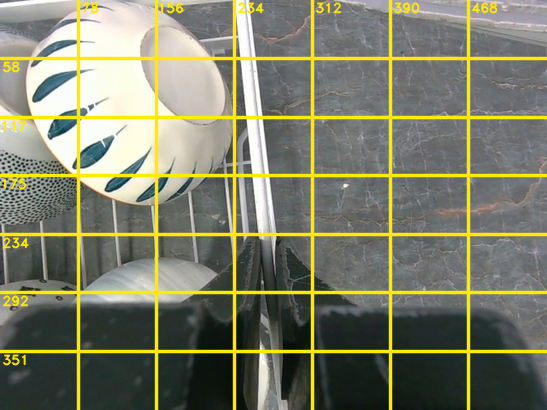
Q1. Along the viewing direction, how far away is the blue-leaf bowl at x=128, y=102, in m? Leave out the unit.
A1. 0.147

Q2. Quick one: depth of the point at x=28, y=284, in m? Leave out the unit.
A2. 0.201

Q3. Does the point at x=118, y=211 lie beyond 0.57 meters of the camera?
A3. Nope

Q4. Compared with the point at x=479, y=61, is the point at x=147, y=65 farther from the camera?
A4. Nope

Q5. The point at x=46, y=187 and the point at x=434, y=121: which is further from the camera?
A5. point at x=434, y=121

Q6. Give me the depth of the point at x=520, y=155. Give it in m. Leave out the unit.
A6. 0.285

